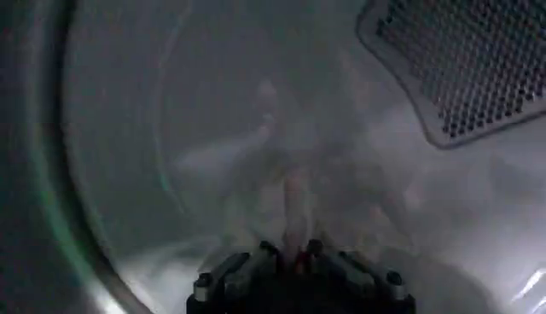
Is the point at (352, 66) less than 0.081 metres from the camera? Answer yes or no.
No
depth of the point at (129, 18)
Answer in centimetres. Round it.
15 centimetres
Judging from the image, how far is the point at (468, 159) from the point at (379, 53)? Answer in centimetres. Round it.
7 centimetres
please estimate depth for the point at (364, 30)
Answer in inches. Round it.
6 inches
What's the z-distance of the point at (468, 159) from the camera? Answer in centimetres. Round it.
15 centimetres
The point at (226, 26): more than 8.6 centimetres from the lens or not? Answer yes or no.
Yes
